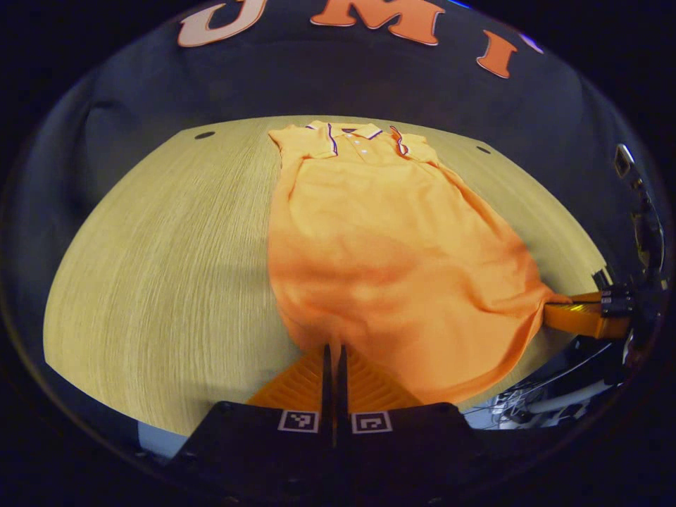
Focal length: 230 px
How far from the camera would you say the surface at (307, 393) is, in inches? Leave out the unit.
3.4
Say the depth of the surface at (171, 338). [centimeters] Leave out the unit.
13.1
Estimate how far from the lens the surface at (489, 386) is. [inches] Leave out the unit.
4.8
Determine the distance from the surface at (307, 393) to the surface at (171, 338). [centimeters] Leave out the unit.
12.7
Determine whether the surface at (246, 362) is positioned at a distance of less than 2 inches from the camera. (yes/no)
No.
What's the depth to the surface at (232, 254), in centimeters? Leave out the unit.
19.4
